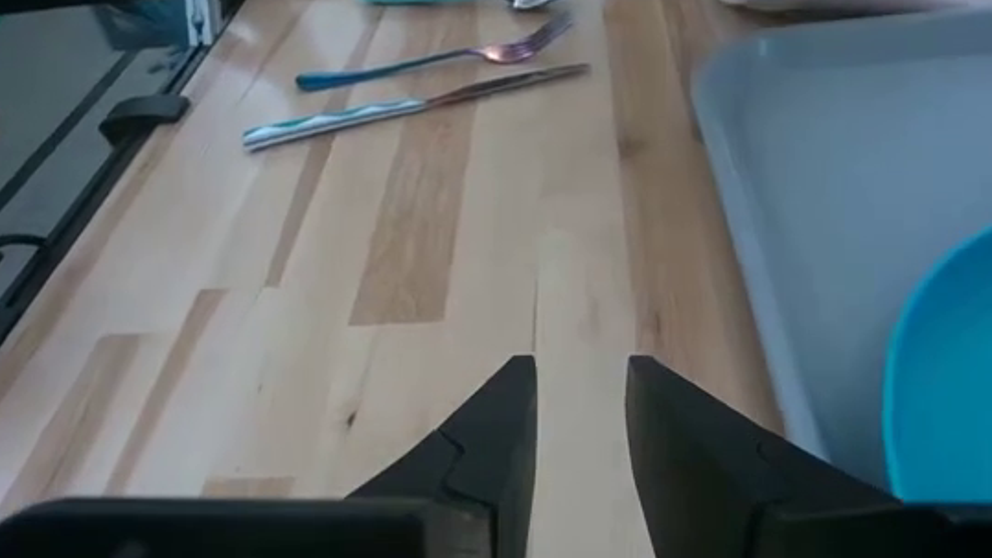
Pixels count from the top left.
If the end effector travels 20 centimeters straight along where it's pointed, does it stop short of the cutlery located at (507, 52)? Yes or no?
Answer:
Yes.
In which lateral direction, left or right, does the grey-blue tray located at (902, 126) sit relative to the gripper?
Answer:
Right.
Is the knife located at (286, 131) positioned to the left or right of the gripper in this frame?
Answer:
Left.
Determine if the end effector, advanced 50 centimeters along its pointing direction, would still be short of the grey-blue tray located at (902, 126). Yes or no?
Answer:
No.
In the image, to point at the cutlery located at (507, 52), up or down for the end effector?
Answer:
Up.
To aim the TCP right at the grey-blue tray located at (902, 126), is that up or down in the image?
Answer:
Up.
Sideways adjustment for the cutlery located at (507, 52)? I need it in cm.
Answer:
2.2 centimeters left.
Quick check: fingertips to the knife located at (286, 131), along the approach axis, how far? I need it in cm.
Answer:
~29.3 centimeters.
